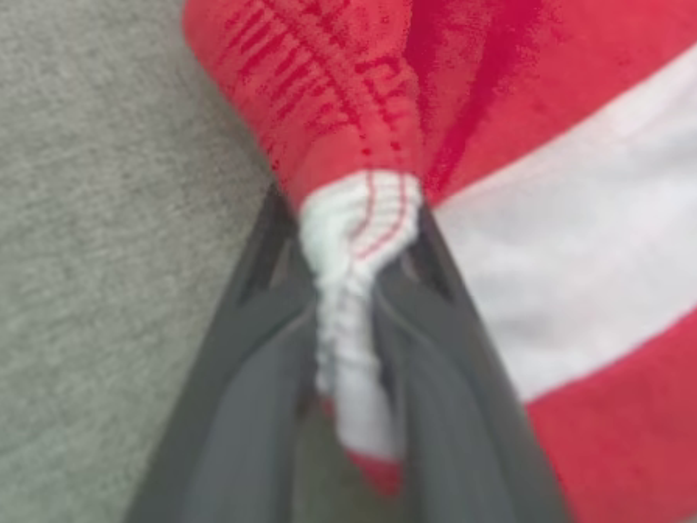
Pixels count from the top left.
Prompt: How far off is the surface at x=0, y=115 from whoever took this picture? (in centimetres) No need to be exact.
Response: Maybe 11 centimetres.

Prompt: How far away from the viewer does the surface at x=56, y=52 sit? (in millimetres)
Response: The surface at x=56, y=52 sits about 116 millimetres away.

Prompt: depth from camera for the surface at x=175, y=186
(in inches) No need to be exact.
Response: Roughly 4 inches from the viewpoint.

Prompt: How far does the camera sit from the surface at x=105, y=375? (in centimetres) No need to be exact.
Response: Looks like 10 centimetres.

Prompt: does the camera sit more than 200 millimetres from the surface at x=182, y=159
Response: no

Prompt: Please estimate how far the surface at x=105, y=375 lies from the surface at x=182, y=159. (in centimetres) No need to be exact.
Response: Straight line: 3 centimetres.

